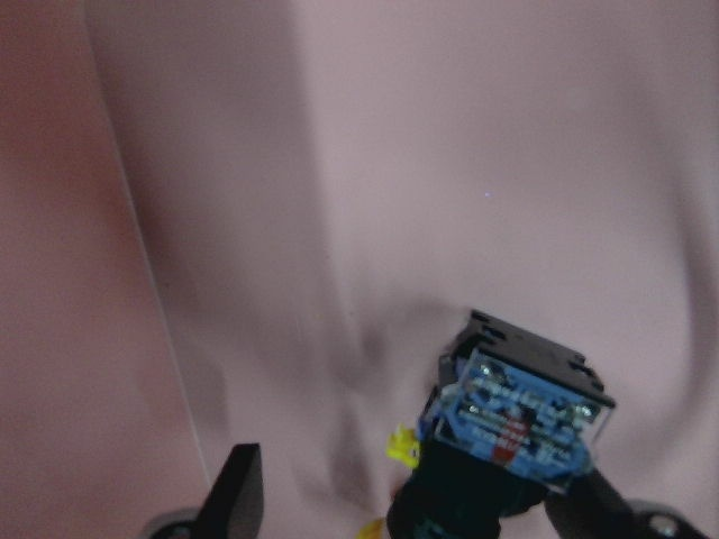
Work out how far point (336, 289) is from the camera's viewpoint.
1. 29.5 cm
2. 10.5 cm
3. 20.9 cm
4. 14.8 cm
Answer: 4. 14.8 cm
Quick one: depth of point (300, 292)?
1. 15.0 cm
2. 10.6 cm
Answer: 1. 15.0 cm
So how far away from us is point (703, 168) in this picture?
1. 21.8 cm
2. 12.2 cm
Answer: 2. 12.2 cm
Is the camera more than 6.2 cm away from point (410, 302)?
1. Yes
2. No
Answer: 1. Yes
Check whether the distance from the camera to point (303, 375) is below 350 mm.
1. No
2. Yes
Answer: 2. Yes
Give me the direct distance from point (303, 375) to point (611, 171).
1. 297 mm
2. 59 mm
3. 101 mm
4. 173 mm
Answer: 3. 101 mm
